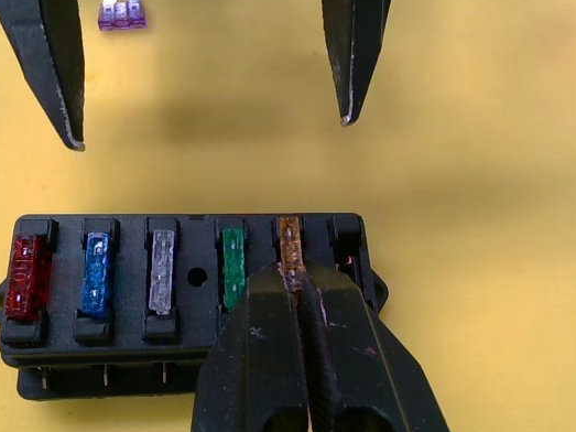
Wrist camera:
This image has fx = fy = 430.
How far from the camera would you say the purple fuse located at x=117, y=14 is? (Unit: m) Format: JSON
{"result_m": 0.164}
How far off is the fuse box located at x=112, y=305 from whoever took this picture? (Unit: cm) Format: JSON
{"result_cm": 9.9}
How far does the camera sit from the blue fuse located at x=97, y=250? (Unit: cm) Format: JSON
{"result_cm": 10.0}
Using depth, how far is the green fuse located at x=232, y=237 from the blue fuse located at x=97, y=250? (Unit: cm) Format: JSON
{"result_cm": 3.2}
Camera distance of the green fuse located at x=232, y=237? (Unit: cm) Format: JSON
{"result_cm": 10.5}
